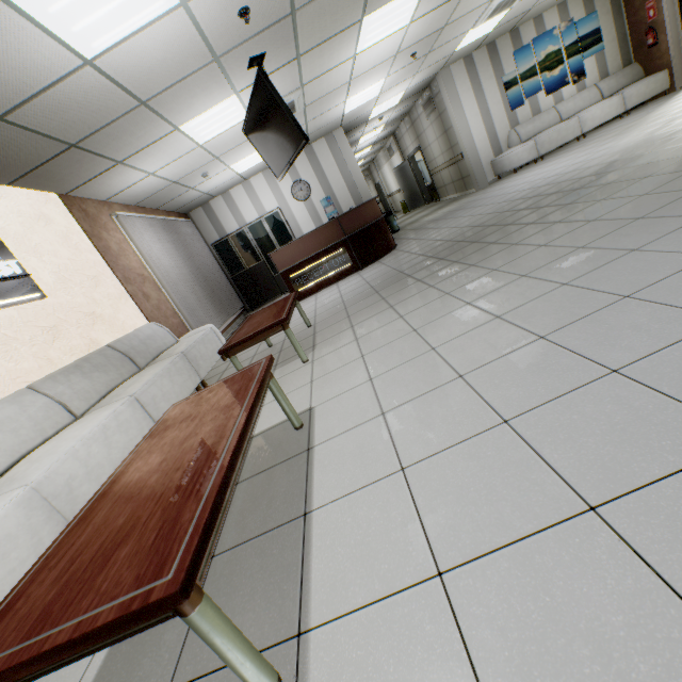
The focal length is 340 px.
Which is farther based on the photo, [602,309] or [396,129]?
[396,129]

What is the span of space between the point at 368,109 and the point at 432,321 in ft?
28.4

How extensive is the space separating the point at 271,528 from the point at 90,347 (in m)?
3.88

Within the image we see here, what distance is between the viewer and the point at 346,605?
3.66ft

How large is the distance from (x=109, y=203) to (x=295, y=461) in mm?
6613

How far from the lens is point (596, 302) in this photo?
1.99 m

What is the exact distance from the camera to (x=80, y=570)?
1032mm

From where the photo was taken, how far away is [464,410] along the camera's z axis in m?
1.70

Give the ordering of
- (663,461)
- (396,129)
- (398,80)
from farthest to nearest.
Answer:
(396,129), (398,80), (663,461)

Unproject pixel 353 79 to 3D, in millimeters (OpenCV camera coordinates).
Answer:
(238, -5083, 6625)

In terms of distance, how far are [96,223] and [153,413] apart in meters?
4.06

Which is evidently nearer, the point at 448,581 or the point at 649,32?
the point at 448,581

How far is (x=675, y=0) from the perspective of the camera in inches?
320

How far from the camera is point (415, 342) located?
2.70 metres

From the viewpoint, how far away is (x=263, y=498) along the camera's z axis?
184 cm

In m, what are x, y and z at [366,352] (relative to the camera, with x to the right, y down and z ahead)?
(0.22, 0.10, 3.02)

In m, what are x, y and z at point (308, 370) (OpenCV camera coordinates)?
(-0.32, 0.28, 3.31)

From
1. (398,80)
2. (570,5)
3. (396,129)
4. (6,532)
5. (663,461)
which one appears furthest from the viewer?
(396,129)

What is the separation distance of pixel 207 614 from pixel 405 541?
0.67 metres

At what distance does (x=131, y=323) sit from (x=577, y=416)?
5.65m

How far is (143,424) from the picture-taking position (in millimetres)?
3143

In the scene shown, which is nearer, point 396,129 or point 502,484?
point 502,484

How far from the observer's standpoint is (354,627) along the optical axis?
1.05 m
